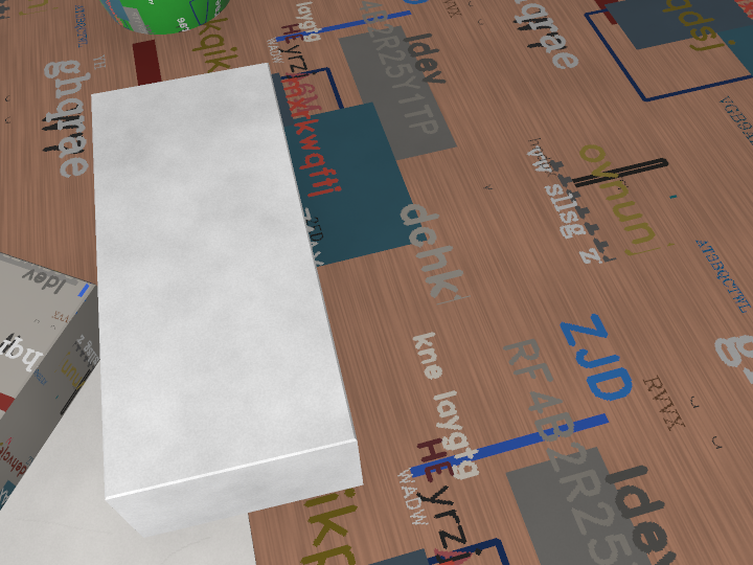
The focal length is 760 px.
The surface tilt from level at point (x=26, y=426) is 90 deg.
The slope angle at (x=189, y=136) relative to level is 0 deg.
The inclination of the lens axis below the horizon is 56 deg.
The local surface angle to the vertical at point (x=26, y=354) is 90 deg.
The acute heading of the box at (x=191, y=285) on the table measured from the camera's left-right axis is 77 deg.
